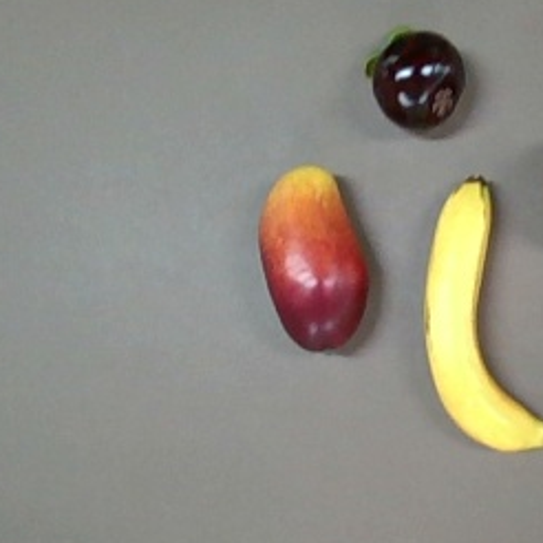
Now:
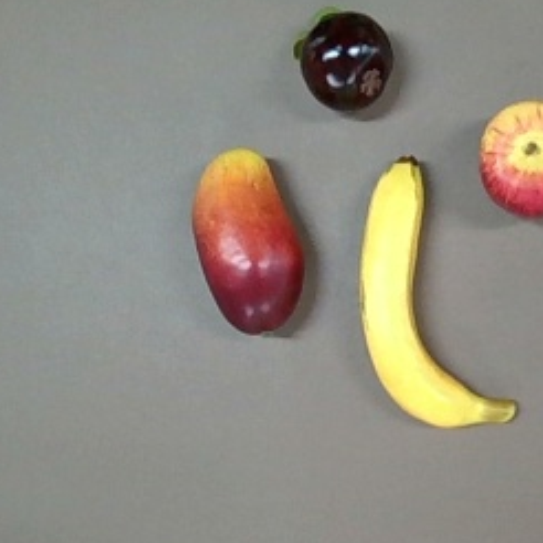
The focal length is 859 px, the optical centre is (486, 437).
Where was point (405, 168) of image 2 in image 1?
[474, 189]
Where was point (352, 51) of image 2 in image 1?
[424, 71]
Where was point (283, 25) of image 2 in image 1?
[355, 43]
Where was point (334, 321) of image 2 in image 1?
[397, 340]
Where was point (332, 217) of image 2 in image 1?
[398, 236]
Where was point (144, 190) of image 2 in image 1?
[211, 205]
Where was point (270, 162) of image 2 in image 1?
[338, 179]
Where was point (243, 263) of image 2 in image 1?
[309, 281]
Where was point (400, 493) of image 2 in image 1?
[458, 516]
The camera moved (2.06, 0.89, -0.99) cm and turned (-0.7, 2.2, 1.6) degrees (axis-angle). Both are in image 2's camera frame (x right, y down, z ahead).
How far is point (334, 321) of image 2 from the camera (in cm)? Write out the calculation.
In image 1: (397, 340)
Lens distortion: small
Without the rotation = (397, 340) rotated by (0.7, -2.2, -1.6) degrees = (361, 332)
Parallax in x = 361 - 334 = 27 px
Pixels from centre = 361 - 486 = -125 px
Depth = (focal length × move right - pixels from centre × move ahead) / parallax = (859 × 2.06 - (-125) × (-0.99)) / 27 = (1769.54 - 123.75) / 27 = 1645.79 / 27 = 61.0 cm
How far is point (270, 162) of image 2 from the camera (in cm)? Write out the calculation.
In image 1: (338, 179)
Lens distortion: small
Without the rotation = (338, 179) rotated by (0.7, -2.2, -1.6) degrees = (296, 170)
Parallax in x = 296 - 270 = 26 px
Pixels from centre = 296 - 486 = -190 px
Depth = (focal length × move right - pixels from centre × move ahead) / parallax = (859 × 2.06 - (-190) × (-0.99)) / 26 = (1769.54 - 188.1) / 26 = 1581.44 / 26 = 60.8 cm
